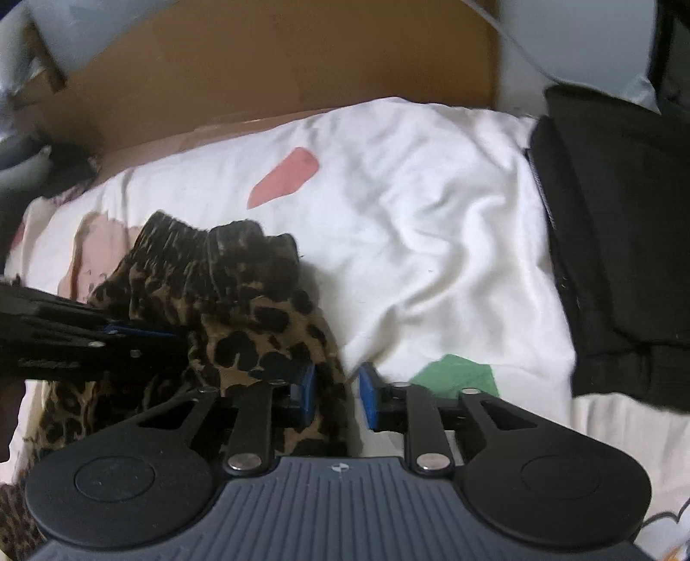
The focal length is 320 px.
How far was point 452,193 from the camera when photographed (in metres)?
0.220

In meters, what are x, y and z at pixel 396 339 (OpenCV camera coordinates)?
(0.031, 0.026, 0.179)

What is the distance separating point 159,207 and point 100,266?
0.098m

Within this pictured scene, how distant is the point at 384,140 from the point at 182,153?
0.931 ft

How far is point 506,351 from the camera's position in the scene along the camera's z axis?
0.156 m

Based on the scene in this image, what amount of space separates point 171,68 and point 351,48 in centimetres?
28.4

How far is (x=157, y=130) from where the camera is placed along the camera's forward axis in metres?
0.465

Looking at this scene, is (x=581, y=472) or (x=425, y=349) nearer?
(x=581, y=472)

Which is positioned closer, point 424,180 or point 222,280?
point 222,280

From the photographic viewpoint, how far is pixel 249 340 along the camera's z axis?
169 mm

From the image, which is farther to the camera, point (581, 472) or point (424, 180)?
point (424, 180)

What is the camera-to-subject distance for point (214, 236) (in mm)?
193

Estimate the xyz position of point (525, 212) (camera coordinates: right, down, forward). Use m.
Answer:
(0.130, -0.057, 0.197)

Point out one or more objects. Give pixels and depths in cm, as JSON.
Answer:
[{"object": "folded black garment", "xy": [611, 241], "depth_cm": 14.6}, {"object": "white sheet", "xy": [431, 215], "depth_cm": 21.9}, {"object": "shorts", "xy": [241, 303], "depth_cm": 17.7}]

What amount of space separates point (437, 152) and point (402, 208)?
61mm

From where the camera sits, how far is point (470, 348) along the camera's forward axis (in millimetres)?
164

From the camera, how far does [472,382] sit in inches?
5.96

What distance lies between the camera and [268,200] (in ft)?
0.884
